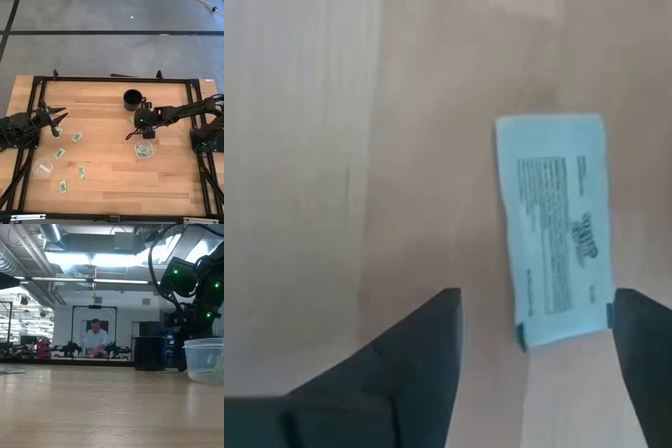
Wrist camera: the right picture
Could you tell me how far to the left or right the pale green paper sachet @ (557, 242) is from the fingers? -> right: 0.3 inches
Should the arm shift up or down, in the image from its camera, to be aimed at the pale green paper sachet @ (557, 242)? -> up
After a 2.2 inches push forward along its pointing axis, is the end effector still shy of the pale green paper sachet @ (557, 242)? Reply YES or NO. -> NO
